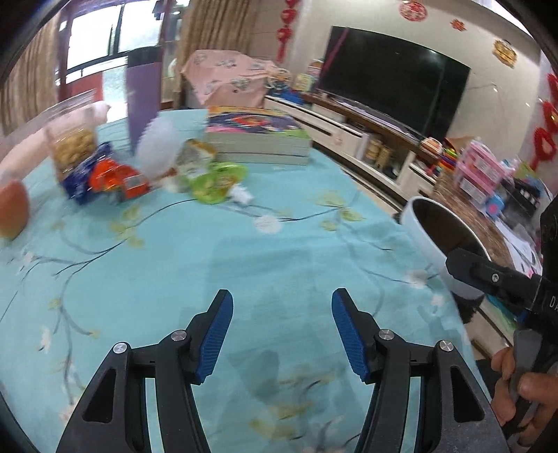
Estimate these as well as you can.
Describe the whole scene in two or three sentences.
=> A table with a light blue floral cover fills most of the view, with crumpled items, a tall purple object and a stack of flat boxes or books towards its far side. Behind it are a dark screen on a stand, a window and a wall with flowery decorations. Black gripper parts reach in from the bottom and the right.
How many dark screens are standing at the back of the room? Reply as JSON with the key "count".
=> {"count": 1}
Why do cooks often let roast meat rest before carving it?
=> Resting helps the meat hold on to more of its juices when it is cut.
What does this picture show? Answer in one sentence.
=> It shows a home interior with a flower-patterned table holding a few odds and ends, seen from behind black gripper fingers.
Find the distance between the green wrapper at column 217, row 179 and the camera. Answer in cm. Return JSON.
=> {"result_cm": 25.4}
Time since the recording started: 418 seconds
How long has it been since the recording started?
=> It has been 418 seconds since the recording started.
